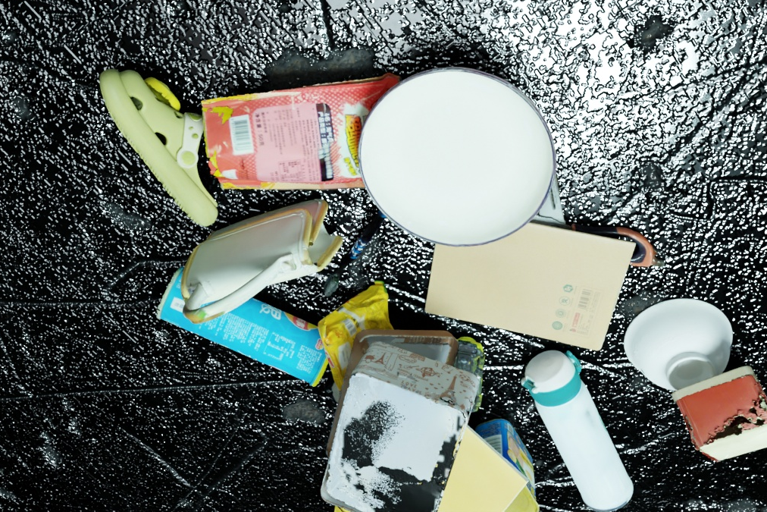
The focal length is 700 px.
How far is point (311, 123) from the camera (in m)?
0.691
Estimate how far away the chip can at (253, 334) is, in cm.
85.1
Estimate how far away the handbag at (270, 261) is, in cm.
74.0
